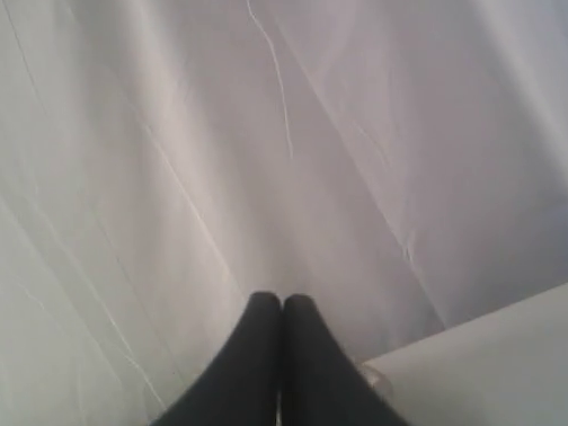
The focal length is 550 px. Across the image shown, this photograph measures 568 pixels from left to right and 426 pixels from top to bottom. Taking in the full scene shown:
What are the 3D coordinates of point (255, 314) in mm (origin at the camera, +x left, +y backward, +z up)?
(6, -108, -20)

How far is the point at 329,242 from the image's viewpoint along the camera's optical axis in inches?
30.50

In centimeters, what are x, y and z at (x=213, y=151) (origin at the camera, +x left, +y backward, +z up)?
(9.3, -73.2, 8.1)

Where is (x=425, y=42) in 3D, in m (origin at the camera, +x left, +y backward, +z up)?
(-0.177, -0.690, 0.214)

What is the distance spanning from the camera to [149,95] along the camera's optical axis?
2.337 ft

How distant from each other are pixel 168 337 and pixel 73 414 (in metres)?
0.184

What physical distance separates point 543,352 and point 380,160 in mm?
295

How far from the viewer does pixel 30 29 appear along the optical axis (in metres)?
0.699

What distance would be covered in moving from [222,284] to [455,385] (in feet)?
1.092

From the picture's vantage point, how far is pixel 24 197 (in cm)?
75.3

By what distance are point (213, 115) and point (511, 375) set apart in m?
0.459

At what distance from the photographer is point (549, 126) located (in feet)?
2.342

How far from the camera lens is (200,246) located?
770 mm

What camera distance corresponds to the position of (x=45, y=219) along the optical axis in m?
0.760

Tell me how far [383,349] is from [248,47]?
0.476m

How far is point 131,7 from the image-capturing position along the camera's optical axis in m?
0.686

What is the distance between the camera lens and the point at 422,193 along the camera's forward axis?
75.2cm

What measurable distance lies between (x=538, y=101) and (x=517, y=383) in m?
0.349
